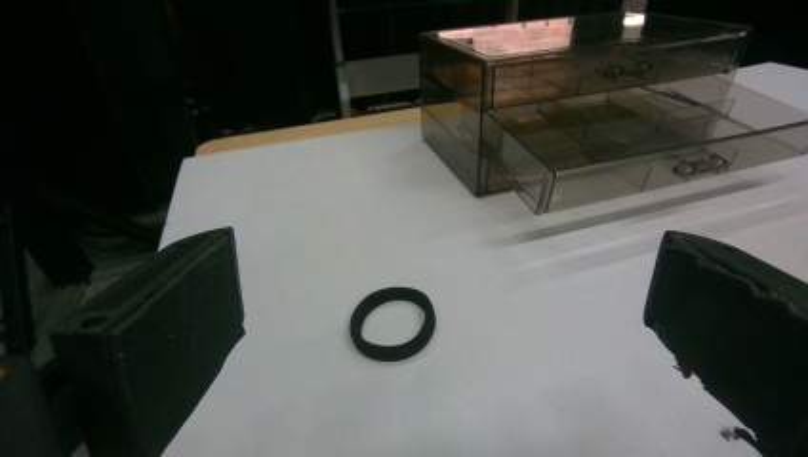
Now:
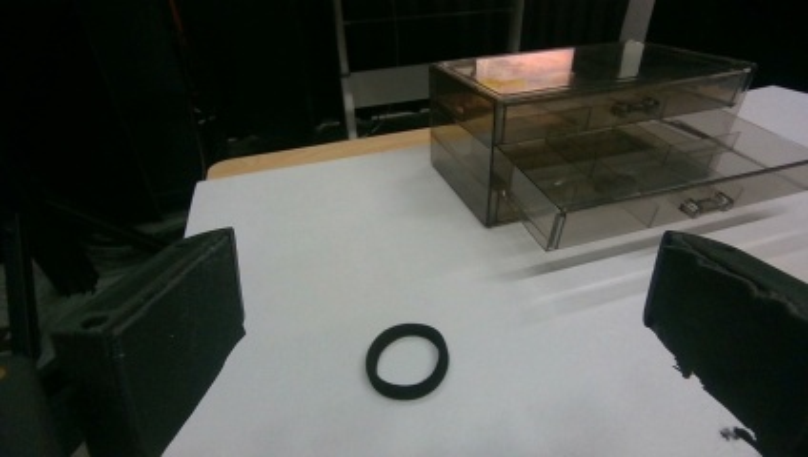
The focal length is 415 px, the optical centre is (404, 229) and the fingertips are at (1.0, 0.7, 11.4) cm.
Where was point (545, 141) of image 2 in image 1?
[536, 107]
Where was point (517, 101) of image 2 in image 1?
[505, 63]
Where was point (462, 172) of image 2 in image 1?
[452, 143]
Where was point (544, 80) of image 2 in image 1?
[534, 45]
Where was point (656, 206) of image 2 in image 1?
[649, 169]
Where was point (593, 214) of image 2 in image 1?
[584, 176]
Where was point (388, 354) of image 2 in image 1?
[374, 317]
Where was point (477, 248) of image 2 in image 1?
[467, 216]
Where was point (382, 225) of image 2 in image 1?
[371, 196]
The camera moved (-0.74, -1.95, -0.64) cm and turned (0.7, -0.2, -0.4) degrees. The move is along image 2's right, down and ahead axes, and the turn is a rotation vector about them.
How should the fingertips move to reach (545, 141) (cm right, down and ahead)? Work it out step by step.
Match in image 1: (536, 107)
Lens distortion: small
With the camera's turn undone = (536, 107) rotated by (-0.7, 0.2, 0.4) degrees = (538, 113)
Shift in y = 113 - 141 = -28 px
Pixels from centre = 113 - 229 = -116 px
Depth = (focal length * move down - pixels from centre * move ahead) / shift = (415 * (-1.95) - (-116) * (-0.64)) / (-28) = (-809.25 - 74.24) / (-28) = -883.49 / (-28) = 31.6 cm
Right of the camera = (x - centre x) * depth / focal length = (545 - 404) * 31.6 / 415 = 10.7 cm
Down from the camera = (y - centre y) * depth / focal length = (141 - 229) * 31.6 / 415 = -6.7 cm
Offset = (right, down, depth) - fingertips = (10.7, -6.7, 31.6) - (1.0, 0.7, 11.4) = (9.7, -7.4, 20.2) cm
Between the fingers? no
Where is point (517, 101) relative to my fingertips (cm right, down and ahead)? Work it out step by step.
Match in image 1: (505, 63)
Lens distortion: small
With the camera's turn undone = (505, 63) rotated by (-0.7, 0.2, 0.4) degrees = (507, 69)
Shift in y = 69 - 101 = -32 px
Pixels from centre = 69 - 229 = -160 px
Depth = (focal length * move down - pixels from centre * move ahead) / shift = (415 * (-1.95) - (-160) * (-0.64)) / (-32) = (-809.25 - 102.4) / (-32) = -911.65 / (-32) = 28.5 cm
Right of the camera = (x - centre x) * depth / focal length = (517 - 404) * 28.5 / 415 = 7.8 cm
Down from the camera = (y - centre y) * depth / focal length = (101 - 229) * 28.5 / 415 = -8.8 cm
Offset = (right, down, depth) - fingertips = (7.8, -8.8, 28.5) - (1.0, 0.7, 11.4) = (6.8, -9.5, 17.1) cm
Between the fingers? no
